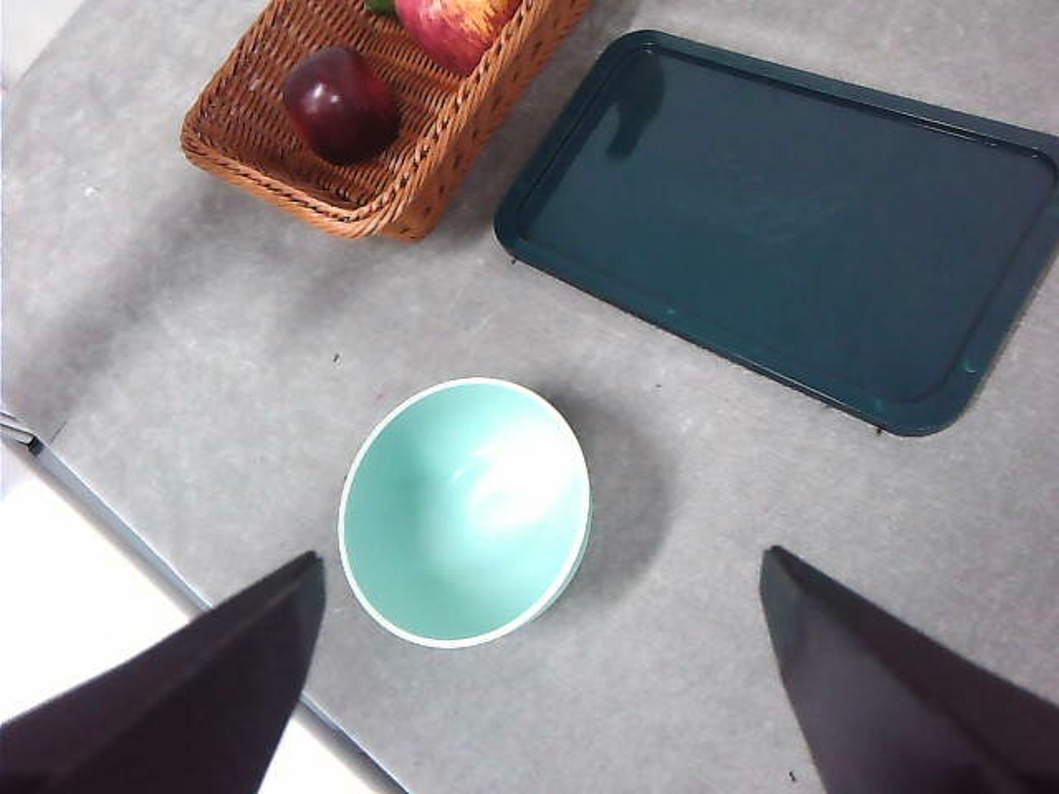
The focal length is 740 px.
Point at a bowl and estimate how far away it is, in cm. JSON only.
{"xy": [465, 511], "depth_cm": 38.7}
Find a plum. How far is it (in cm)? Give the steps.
Location: (340, 103)
Edges: (301, 135), (381, 77)
Apparent size = √((381 - 301)² + (135 - 77)²) = 99 px
True size ≈ 6.1 cm
Depth = focal length × true size / apparent size = 740 × 6.1 / 99 = 45.6 cm
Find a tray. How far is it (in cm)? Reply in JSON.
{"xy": [795, 232], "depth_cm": 38.1}
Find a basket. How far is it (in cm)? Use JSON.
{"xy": [399, 184], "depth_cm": 40.1}
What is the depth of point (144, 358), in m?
0.500
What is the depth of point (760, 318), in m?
0.370
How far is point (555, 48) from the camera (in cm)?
48.2
